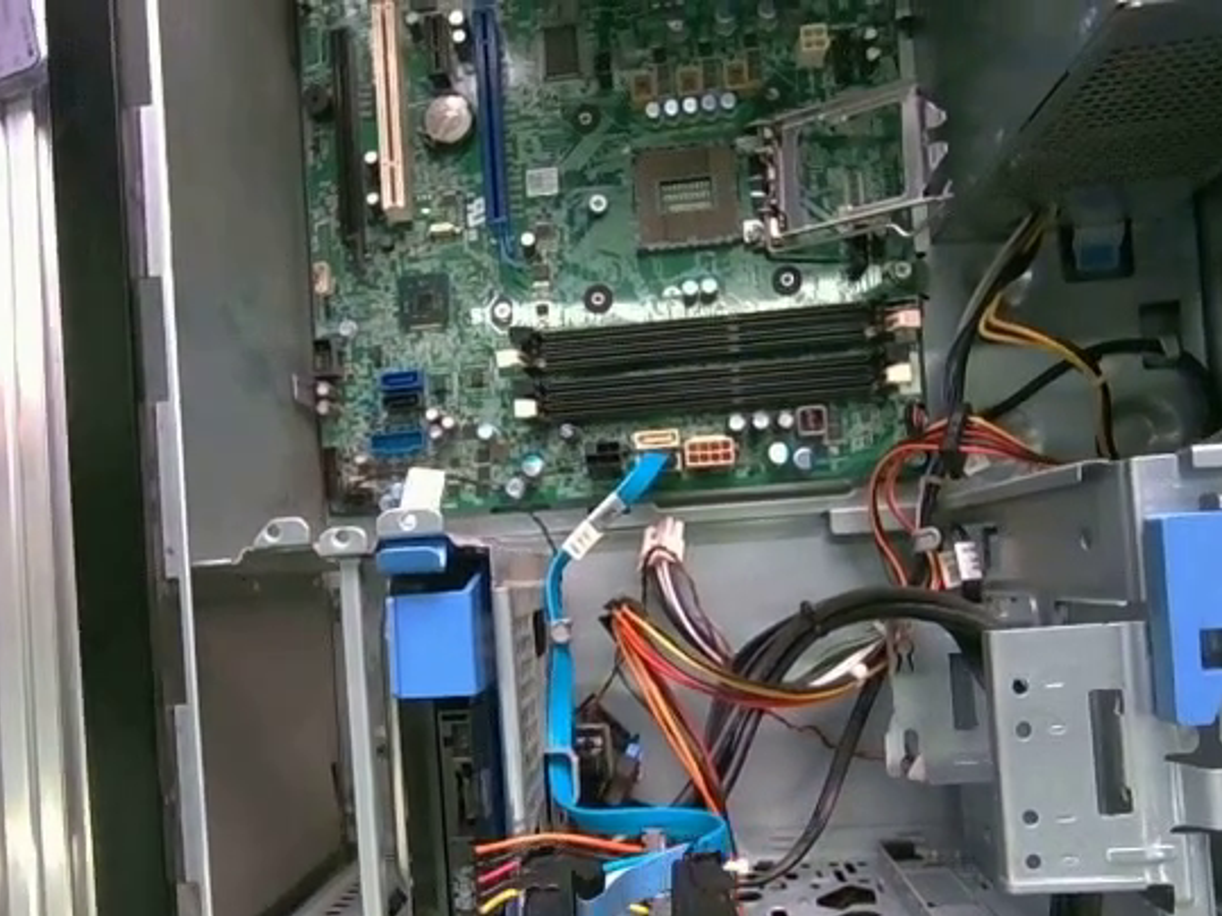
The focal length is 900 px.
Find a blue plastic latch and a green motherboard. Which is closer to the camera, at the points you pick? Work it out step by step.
Blue plastic latch: pixel (1216, 561), depth ≈ 19.1 cm
Green motherboard: pixel (611, 225), depth ≈ 36.6 cm
Compare the depths: 19.1 < 36.6
Answer: blue plastic latch
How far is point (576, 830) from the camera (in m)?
0.277
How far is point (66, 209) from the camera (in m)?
0.224
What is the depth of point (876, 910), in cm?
30.5
